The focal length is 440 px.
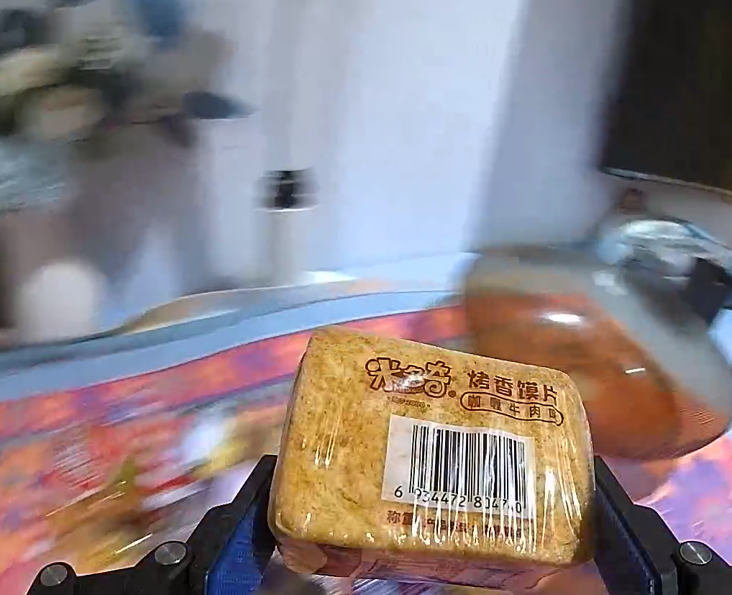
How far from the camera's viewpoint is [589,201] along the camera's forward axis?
612 millimetres

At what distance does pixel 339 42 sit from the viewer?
372 millimetres

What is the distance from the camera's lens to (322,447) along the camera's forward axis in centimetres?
9.0

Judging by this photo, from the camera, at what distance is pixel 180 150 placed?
0.374 m

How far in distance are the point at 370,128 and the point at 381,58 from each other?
0.247 ft

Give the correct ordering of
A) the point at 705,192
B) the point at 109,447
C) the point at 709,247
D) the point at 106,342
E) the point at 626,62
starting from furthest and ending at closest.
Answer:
the point at 705,192 > the point at 709,247 > the point at 626,62 > the point at 106,342 > the point at 109,447

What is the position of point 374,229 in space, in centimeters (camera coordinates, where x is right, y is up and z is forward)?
(0.9, 7.9, 51.0)

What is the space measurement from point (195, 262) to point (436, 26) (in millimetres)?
347

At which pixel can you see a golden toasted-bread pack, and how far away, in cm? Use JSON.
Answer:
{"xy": [433, 449], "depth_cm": 9.2}

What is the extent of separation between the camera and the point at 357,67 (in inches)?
15.50

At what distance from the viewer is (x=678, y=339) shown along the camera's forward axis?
0.343 m

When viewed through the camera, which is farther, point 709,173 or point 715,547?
point 709,173

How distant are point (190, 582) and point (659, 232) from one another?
0.704 meters

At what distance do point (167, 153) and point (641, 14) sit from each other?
51.6 cm

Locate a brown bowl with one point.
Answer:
(573, 370)

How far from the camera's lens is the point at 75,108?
24.1cm

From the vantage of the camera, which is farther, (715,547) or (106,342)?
(106,342)

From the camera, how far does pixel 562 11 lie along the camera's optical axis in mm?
416

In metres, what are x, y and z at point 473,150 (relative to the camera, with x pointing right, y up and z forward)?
(0.123, 0.177, 0.496)
